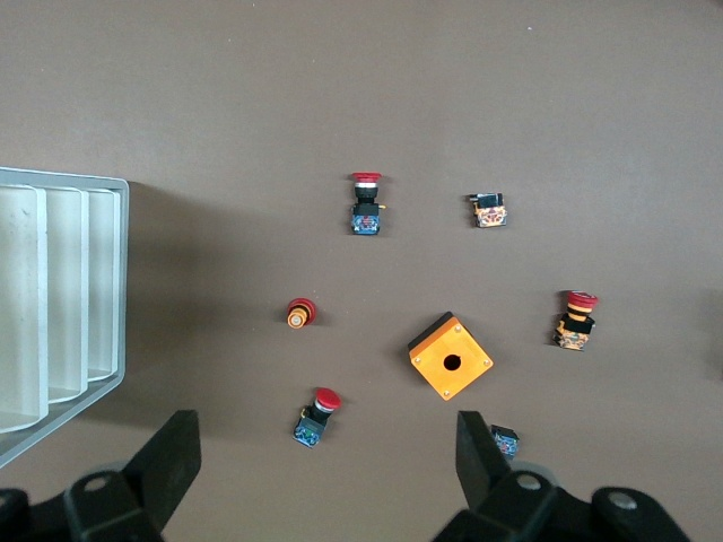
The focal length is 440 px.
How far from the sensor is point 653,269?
1.915 feet

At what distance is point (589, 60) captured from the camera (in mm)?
540

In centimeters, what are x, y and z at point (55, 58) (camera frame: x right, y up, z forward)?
(-39.1, 27.6, 55.0)

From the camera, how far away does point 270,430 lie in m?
0.631

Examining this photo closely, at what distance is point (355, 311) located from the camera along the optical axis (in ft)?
1.965

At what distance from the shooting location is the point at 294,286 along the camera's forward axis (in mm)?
595

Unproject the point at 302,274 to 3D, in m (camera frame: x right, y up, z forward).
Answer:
(-0.084, 0.002, 0.592)

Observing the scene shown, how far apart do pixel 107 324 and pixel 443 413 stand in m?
0.473

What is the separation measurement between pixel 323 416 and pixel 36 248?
38.8 cm

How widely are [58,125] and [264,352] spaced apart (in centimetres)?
40.1

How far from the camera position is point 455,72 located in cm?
54.6

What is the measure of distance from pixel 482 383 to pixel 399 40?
46.6 centimetres

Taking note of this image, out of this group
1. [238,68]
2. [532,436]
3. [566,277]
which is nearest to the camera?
[238,68]

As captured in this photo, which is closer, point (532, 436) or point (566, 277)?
point (566, 277)

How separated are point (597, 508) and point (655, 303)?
0.602 m

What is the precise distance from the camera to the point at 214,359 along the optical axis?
2.014 feet

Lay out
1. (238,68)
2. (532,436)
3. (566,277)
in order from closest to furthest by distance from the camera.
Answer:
(238,68) < (566,277) < (532,436)

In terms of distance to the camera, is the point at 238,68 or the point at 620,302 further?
the point at 620,302

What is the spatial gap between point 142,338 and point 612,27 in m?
0.735

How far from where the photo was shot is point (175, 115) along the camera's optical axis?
0.560 m

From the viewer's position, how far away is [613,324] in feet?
1.958

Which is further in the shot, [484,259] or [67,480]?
[67,480]

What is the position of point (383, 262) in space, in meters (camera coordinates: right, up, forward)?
(0.025, 0.018, 0.587)
